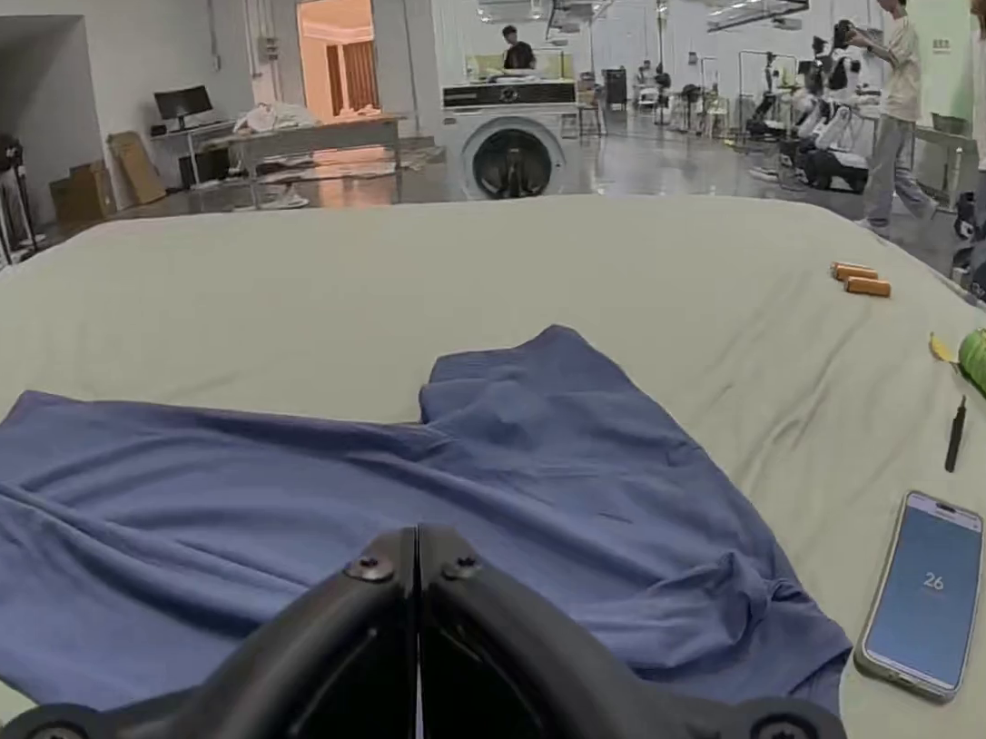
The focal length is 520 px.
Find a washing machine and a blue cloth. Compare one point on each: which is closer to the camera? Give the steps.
Washing machine: pixel (511, 144), depth ≈ 221.7 cm
Blue cloth: pixel (100, 551), depth ≈ 28.8 cm
Depths: 28.8 < 221.7
Closer: blue cloth
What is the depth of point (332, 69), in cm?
717.4
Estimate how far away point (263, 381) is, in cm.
49.9
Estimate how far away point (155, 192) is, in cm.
548.2
